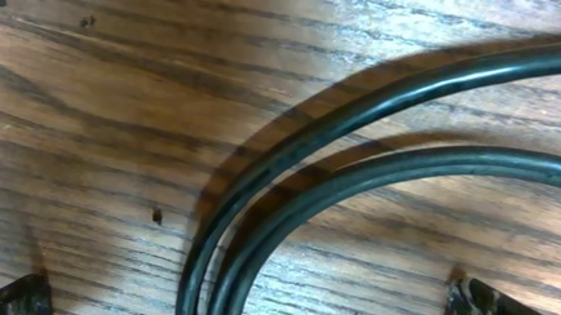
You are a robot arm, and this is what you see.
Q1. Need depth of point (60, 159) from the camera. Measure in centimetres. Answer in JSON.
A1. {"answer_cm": 8.3}

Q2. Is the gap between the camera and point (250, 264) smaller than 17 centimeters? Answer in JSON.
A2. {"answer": true}

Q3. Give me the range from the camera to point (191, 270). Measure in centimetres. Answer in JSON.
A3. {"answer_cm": 9.1}

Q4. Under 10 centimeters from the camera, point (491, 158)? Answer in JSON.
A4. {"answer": true}

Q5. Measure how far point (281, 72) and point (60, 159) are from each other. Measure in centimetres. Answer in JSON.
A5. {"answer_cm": 4.8}

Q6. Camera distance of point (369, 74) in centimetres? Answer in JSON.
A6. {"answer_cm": 8.0}

